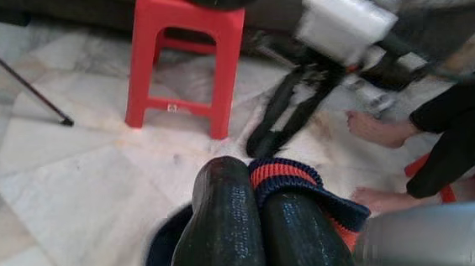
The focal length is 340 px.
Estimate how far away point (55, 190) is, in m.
0.905
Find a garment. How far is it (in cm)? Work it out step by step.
Pixel: (457, 113)
Opposite edges: (448, 90), (448, 184)
Apparent size = 184 - 90 = 94 px
Real size ~ 26.4 cm
Depth = focal length * real size / apparent size = 340 * 26.4 / 94 = 95.5 cm
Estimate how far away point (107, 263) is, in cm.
82.4
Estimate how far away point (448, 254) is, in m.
0.291
